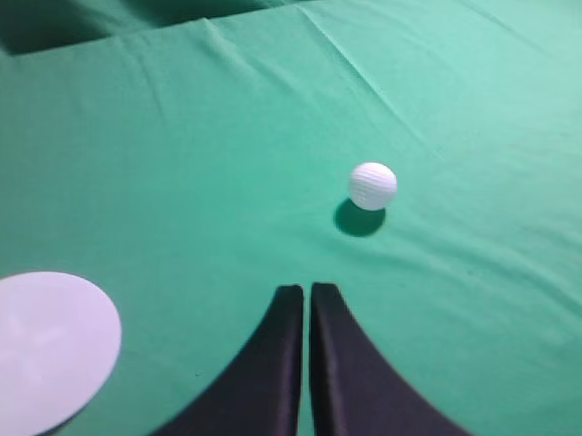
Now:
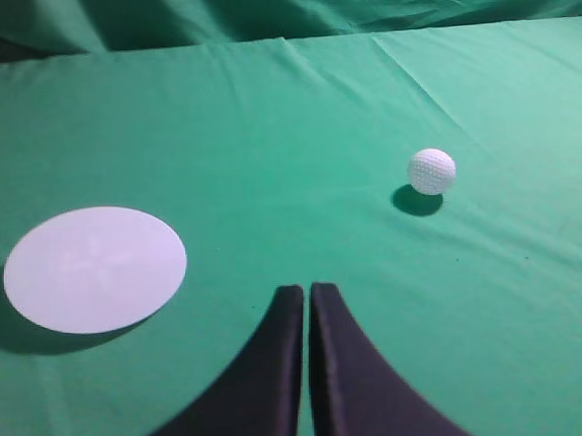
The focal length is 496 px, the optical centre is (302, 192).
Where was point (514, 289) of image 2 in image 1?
[459, 313]
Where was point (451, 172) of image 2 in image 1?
[393, 186]
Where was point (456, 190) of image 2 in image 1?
[399, 200]
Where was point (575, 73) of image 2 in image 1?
[513, 36]
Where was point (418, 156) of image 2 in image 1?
[360, 173]
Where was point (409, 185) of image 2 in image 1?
[350, 200]
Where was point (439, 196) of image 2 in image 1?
[382, 211]
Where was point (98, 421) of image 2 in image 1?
out of view
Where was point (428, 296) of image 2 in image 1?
[375, 335]
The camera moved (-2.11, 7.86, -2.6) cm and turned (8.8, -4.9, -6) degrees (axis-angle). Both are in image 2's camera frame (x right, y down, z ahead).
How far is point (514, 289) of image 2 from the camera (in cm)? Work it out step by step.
In image 1: (459, 313)
Lens distortion: small
Without the rotation = (459, 313) rotated by (-8.8, 4.9, 6) degrees = (498, 423)
Disparity in y = 423 - 289 = 134 px
Pixels from centre = 423 - 192 = 231 px
Depth = (focal length × move down - pixels from centre × move ahead) / disparity = (496 × 7.86 - 231 × (-2.6)) / 134 = (3898.56 - (-600.6)) / 134 = 4499.16 / 134 = 33.6 cm
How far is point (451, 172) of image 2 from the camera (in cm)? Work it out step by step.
In image 1: (393, 186)
Lens distortion: small
Without the rotation = (393, 186) rotated by (-8.8, 4.9, 6) degrees = (435, 275)
Disparity in y = 275 - 172 = 103 px
Pixels from centre = 275 - 192 = 83 px
Depth = (focal length × move down - pixels from centre × move ahead) / disparity = (496 × 7.86 - 83 × (-2.6)) / 103 = (3898.56 - (-215.8)) / 103 = 4114.36 / 103 = 39.9 cm
